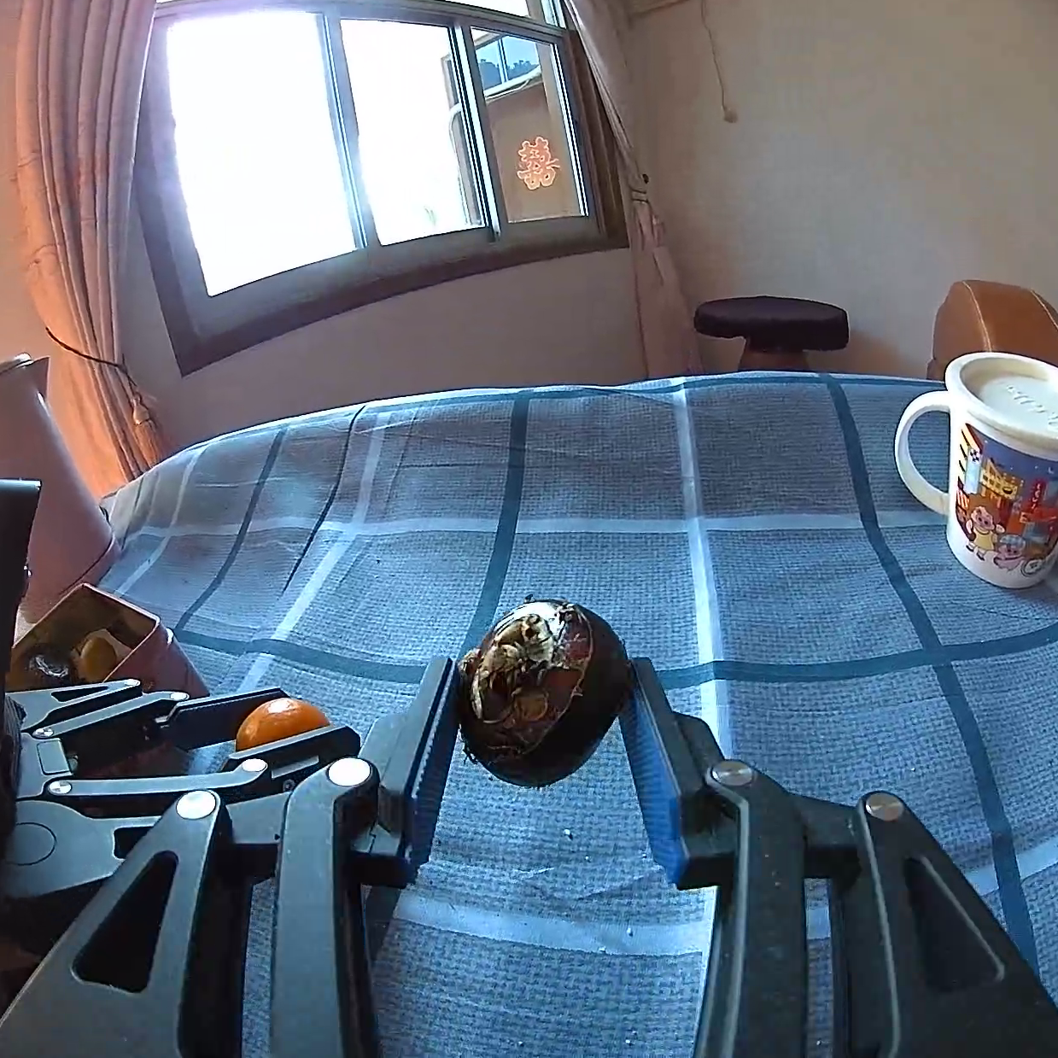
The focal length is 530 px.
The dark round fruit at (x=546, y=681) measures 4.1 cm across.
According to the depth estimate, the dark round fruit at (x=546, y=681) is 10.2 cm from the camera.
